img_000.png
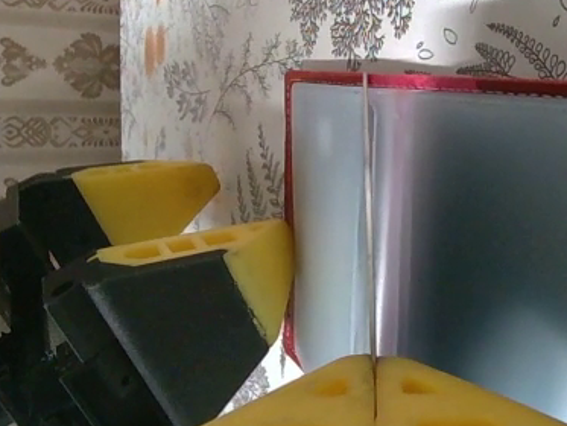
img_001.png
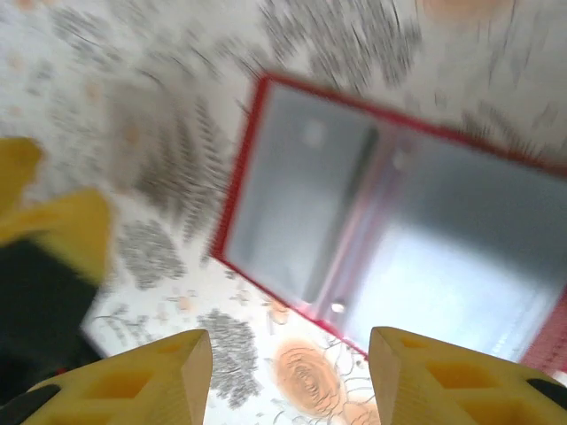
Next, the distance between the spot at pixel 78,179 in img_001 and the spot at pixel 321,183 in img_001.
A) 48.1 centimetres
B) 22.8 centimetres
B

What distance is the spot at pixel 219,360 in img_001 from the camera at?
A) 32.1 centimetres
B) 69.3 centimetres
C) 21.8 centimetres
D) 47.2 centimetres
C

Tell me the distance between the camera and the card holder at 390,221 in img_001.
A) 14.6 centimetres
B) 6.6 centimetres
A

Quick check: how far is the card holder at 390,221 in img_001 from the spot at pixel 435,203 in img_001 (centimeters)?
2.0 centimetres.

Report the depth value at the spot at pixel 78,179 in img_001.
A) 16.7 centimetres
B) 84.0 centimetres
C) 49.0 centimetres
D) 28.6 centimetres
D

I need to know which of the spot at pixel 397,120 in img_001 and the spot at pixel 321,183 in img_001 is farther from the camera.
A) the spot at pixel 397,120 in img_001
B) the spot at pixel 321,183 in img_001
B

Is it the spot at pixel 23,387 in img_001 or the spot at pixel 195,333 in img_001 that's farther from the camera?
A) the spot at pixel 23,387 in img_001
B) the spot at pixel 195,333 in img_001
A

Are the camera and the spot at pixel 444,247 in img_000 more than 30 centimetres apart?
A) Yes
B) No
B

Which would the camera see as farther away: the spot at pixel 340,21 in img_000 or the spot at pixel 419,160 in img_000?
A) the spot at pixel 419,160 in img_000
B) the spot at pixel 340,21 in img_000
B

